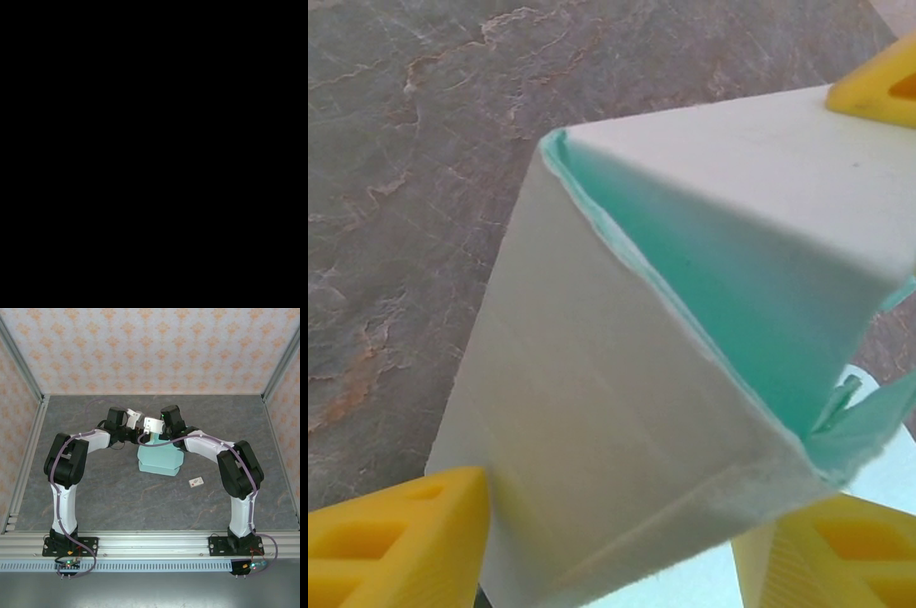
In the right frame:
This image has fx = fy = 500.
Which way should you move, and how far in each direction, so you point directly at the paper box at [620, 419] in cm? right: 0.1 centimetres; up: 3.5 centimetres
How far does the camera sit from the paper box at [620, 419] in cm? 5.7 centimetres
